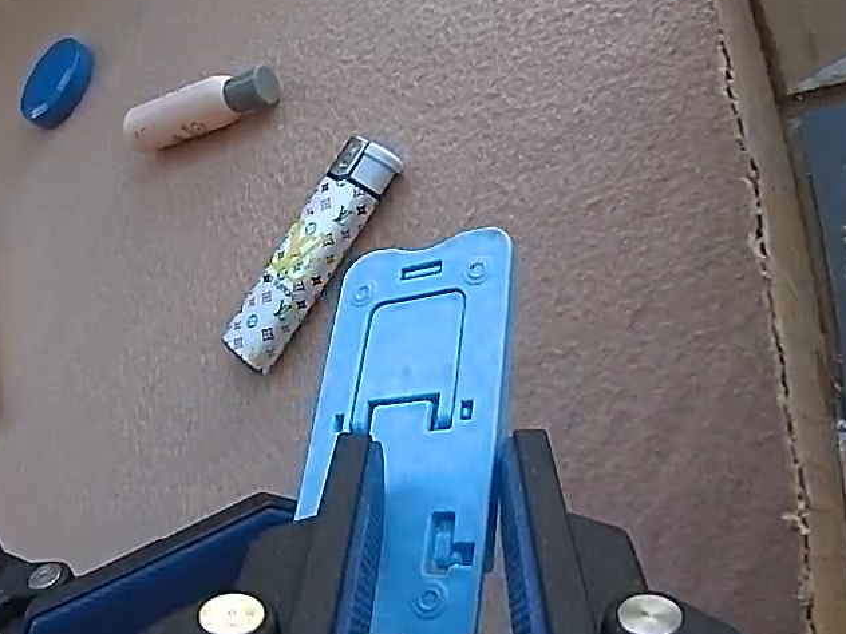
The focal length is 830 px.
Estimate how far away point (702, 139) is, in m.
0.218
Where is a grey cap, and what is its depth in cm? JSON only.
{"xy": [250, 86], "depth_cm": 30.0}
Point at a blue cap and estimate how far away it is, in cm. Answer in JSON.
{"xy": [58, 80], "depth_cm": 39.3}
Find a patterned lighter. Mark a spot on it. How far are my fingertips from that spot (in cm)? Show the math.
Where the fingertips would meet: pixel (447, 472), depth ≈ 12.9 cm
Patterned lighter: pixel (363, 170), depth ≈ 26.2 cm
Forward = object depth − fingertip depth = 26.2 − 12.9 = 13.3 cm
Right of the fingertips ≈ -2.5 cm
Down from the fingertips ≈ -6.0 cm
Straight-line distance = √(forward² + right² + down²) = √(13.3² + (-2.5)² + (-6.0)²) = 14.8 cm
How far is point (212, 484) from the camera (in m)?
0.261
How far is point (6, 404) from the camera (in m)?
0.340
